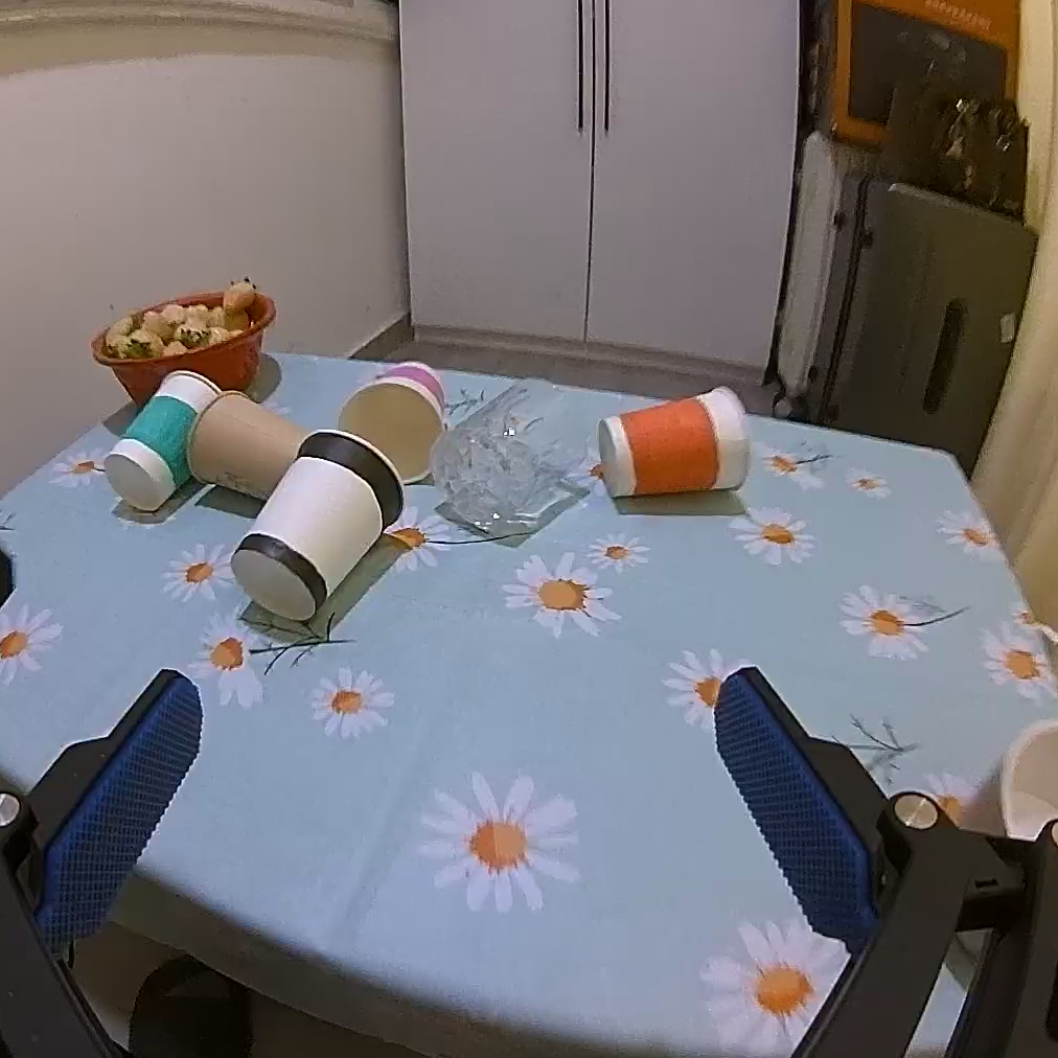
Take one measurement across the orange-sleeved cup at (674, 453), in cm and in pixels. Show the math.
Actual size ≈ 6.4 cm
Opposite edges: (670, 400), (678, 495)
Apparent size = sqrt((678 - 670)^2 + (495 - 400)^2) = 95 px
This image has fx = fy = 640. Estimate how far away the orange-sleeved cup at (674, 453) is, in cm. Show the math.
Depth = focal length * actual size / apparent size = 640 * 6.4 / 95 = 43.1 cm
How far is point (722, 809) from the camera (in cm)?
23.8
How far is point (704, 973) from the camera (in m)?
0.178
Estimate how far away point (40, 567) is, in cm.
38.2
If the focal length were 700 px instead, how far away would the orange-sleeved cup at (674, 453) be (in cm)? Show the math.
Depth = focal length * actual size / apparent size = 700 * 6.4 / 95 = 47.2 cm
